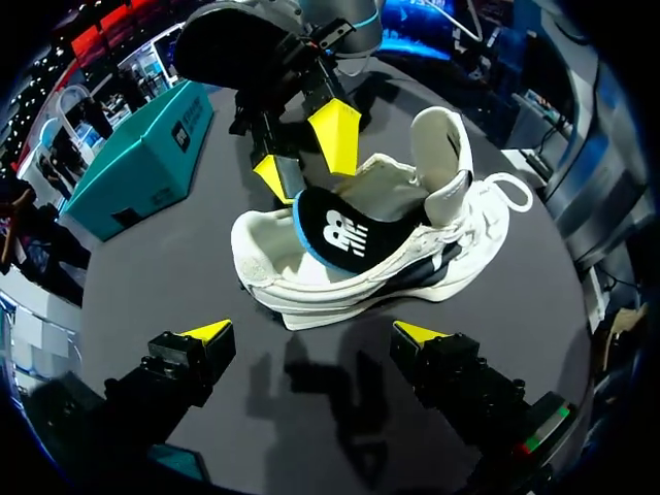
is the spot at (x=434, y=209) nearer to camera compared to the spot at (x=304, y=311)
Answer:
yes
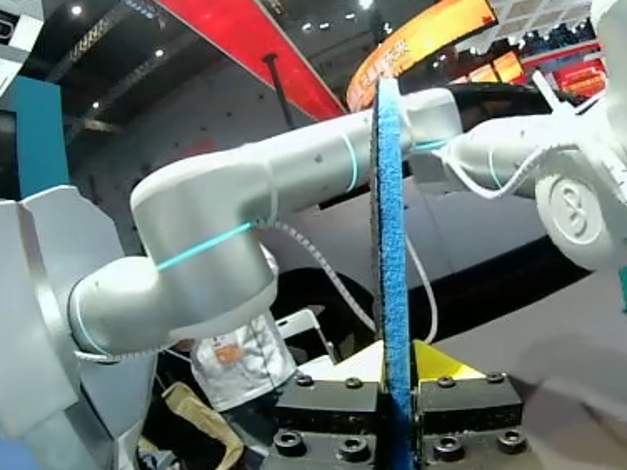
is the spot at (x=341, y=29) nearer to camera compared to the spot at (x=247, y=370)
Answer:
no
